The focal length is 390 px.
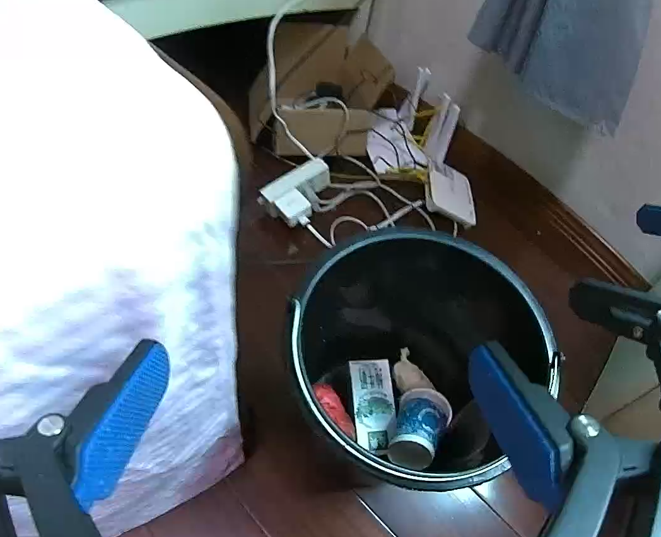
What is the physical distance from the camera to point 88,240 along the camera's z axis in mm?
84

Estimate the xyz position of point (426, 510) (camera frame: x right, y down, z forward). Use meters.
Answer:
(0.126, 0.317, 0.422)

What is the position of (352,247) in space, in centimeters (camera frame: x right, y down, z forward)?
(2.0, -1.9, 34.7)

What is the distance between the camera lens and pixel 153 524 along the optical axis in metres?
0.355

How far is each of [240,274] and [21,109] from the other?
510mm

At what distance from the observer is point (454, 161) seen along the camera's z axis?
2.847 ft

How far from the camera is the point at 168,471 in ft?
0.785

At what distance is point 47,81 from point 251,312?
478 millimetres

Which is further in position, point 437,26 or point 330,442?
point 437,26

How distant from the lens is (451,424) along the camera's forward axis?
430 mm

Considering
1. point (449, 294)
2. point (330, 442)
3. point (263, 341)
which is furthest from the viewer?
point (263, 341)

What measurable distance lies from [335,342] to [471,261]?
0.192 meters

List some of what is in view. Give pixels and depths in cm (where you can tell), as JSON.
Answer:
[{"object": "blue paper cup", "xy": [418, 425], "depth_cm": 39.9}, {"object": "white cloth", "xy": [11, 249], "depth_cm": 7.2}, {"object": "red crumpled ball", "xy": [332, 404]}, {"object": "small printed carton", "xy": [373, 396], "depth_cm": 47.2}, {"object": "router", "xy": [449, 192], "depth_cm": 73.5}, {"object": "cardboard box", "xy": [321, 117], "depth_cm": 72.5}]

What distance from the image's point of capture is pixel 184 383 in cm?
16.2

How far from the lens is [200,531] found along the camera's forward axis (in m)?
0.364

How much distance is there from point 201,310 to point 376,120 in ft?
2.465

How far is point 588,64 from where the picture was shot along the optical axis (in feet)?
1.355

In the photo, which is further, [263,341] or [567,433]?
[263,341]
